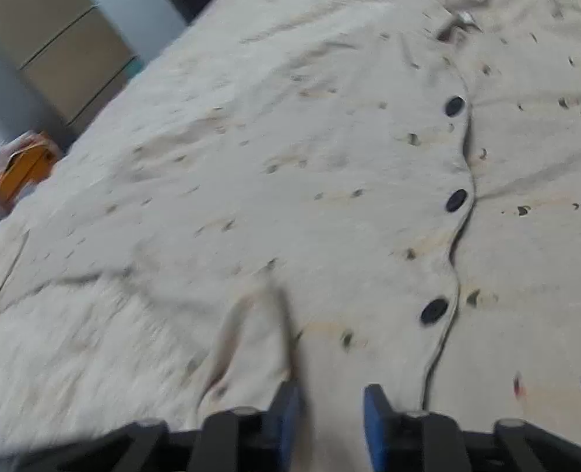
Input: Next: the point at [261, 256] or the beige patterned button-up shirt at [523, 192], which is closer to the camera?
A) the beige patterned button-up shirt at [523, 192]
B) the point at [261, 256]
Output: A
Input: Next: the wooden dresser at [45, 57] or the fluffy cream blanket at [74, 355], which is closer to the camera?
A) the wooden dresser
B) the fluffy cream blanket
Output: B
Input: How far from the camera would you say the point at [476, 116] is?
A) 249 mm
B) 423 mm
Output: A
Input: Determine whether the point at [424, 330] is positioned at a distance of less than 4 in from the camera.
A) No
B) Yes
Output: A
